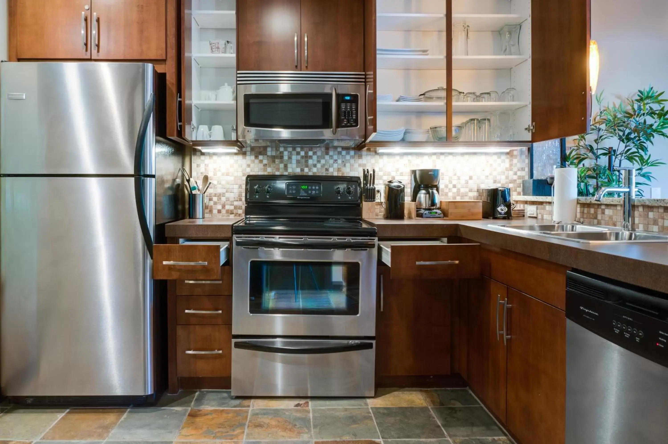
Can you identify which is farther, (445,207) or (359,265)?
(445,207)

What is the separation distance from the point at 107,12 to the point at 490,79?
2.19 metres

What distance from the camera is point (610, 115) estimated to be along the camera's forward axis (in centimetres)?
331

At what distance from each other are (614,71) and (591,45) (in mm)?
1314

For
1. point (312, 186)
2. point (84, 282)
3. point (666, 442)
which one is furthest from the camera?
point (312, 186)

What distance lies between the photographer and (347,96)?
8.24 feet

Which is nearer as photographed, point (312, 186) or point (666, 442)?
point (666, 442)

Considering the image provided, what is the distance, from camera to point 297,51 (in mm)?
2492

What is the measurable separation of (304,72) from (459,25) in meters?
0.94

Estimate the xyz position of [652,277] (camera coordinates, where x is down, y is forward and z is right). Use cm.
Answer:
(12, 94, 68)

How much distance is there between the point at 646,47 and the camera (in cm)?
362

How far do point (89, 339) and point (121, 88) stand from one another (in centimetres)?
117

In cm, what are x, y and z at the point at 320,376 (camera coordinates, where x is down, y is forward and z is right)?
(76, 217, -7)

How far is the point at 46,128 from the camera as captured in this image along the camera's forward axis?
2.03 metres

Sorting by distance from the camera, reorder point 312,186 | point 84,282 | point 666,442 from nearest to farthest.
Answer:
1. point 666,442
2. point 84,282
3. point 312,186

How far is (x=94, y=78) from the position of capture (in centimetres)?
202

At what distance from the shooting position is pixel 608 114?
335 cm

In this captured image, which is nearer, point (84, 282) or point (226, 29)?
point (84, 282)

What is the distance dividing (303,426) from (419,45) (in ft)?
7.29

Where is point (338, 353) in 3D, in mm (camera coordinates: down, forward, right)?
(642, 2158, 20)

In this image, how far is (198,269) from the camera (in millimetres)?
1931

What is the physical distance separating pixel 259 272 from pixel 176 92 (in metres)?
1.02

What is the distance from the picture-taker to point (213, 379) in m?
2.29
